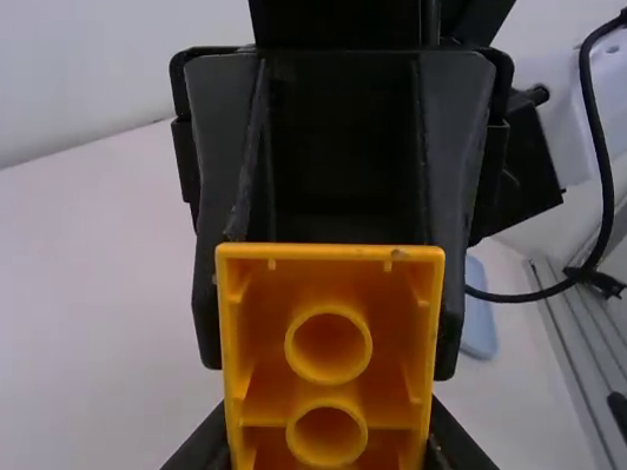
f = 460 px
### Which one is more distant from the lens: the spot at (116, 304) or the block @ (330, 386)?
It's the spot at (116, 304).

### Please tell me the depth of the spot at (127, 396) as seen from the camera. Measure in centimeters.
The spot at (127, 396) sits about 30.9 cm away.

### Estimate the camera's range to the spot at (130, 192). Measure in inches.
It's roughly 20.5 in from the lens.

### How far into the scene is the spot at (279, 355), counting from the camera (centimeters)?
Roughly 7.9 cm from the viewpoint.

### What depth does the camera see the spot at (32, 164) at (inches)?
It's roughly 19.3 in from the lens.

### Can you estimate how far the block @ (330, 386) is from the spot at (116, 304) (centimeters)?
34.0 cm or so.

